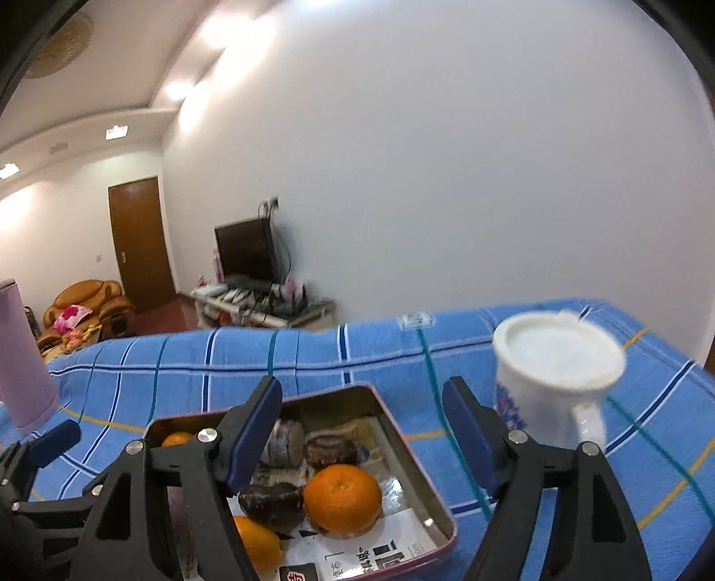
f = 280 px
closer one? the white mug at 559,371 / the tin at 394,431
white mug
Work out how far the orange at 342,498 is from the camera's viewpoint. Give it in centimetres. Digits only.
12.9
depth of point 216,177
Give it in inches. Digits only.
81.6
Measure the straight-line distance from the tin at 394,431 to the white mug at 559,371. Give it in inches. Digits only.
4.5
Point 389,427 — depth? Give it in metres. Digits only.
0.190
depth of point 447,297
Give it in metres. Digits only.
1.184
